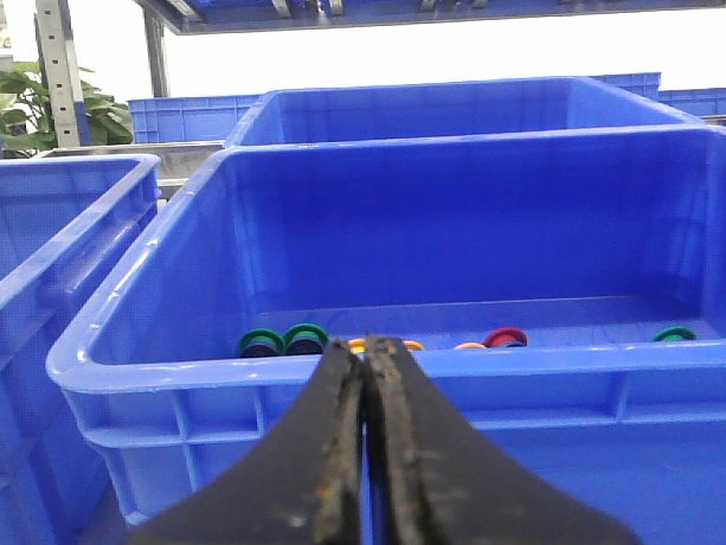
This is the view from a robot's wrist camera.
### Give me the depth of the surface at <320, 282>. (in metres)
Approx. 0.533m

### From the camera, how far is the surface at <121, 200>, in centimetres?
Approx. 39.2cm

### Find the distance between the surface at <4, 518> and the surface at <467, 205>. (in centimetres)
Approx. 38.4cm

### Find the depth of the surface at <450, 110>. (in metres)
Approx. 0.752m

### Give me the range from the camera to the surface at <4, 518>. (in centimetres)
Approx. 27.0cm

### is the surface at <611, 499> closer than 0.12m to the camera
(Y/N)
N

